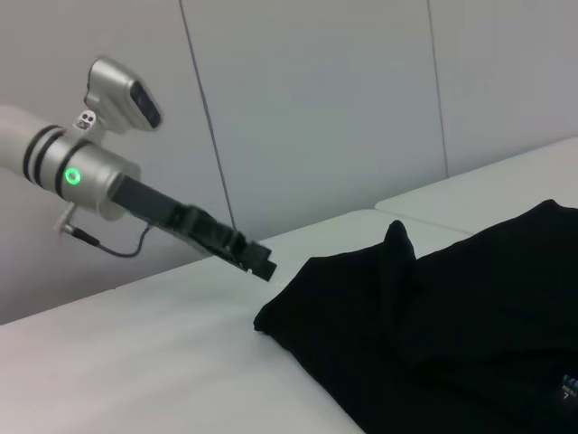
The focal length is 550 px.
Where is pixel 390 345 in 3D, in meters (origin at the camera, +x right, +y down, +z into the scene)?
(0.078, 0.103, 0.444)

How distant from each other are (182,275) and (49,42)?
1.135 feet

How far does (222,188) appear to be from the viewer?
0.835 metres

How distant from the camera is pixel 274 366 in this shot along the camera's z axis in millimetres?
458

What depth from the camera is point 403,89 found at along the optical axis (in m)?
0.896

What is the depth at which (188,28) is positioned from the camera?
76.7 centimetres

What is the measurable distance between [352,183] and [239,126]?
0.213 metres

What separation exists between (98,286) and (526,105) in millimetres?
781

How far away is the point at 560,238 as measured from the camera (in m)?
0.589

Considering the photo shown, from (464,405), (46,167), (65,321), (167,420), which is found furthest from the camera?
(65,321)

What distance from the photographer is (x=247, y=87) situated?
812 millimetres

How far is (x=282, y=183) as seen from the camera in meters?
0.864

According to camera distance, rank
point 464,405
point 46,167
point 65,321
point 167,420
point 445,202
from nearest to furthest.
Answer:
point 464,405 → point 167,420 → point 46,167 → point 65,321 → point 445,202

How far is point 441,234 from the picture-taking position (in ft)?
2.222

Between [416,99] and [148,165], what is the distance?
446 millimetres

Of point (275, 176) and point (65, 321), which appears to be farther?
point (275, 176)

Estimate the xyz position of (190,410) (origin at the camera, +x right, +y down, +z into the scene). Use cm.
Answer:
(-8.0, 14.7, 42.3)

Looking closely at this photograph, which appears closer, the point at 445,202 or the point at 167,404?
the point at 167,404

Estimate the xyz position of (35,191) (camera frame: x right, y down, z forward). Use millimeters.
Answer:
(-348, -37, 743)

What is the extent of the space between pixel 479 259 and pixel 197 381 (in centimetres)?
31.4

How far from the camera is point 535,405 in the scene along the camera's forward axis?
1.119 ft

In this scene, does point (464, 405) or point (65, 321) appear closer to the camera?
point (464, 405)

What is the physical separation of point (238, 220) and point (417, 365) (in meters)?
0.491
